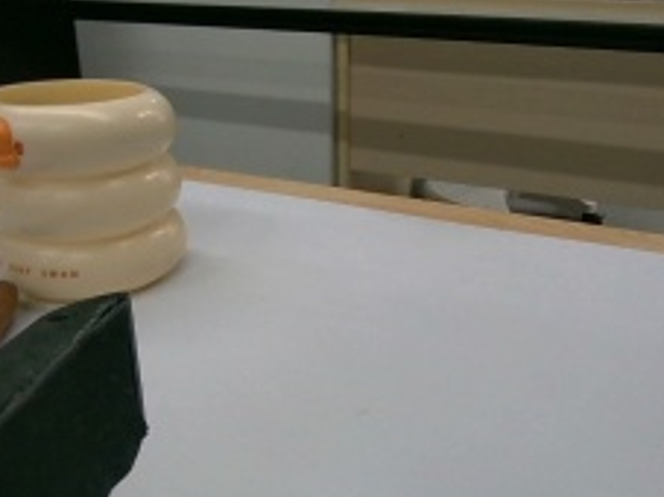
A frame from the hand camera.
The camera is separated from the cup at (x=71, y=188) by 0.312m.
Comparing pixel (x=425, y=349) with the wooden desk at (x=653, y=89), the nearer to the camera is pixel (x=425, y=349).
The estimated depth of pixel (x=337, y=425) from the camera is 0.243m.
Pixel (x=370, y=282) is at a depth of 0.357m.
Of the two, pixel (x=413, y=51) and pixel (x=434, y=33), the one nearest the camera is pixel (x=434, y=33).
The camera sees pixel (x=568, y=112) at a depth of 1.362m.
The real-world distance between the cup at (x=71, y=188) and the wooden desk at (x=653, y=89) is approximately 1.265m.
